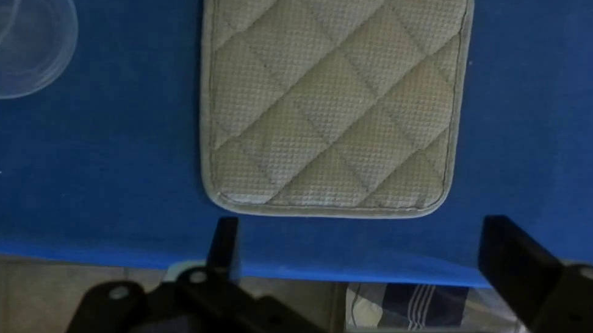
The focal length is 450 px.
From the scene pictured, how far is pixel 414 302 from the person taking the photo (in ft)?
2.567

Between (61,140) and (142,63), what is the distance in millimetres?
79

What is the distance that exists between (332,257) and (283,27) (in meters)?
0.186

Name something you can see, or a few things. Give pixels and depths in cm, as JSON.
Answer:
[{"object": "quilted pot holder", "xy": [336, 84], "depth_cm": 34.1}]

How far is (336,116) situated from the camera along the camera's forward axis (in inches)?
13.59

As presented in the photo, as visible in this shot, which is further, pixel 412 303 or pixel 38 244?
pixel 412 303

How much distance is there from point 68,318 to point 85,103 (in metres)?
1.126

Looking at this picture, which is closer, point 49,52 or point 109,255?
point 49,52

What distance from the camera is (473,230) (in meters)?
0.396

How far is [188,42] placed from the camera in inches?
12.59

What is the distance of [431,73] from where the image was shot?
36.0cm

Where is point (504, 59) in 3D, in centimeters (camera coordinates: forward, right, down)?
(38.1, 17.2, -8.8)

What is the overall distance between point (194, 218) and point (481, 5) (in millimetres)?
284

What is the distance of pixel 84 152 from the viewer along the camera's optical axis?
31.3cm

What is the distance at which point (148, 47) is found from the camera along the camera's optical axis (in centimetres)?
31.4

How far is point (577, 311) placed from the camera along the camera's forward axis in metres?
0.096

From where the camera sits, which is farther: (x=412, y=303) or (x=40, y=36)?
(x=412, y=303)

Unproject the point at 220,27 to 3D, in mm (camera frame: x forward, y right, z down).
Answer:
(318, -54, -99)
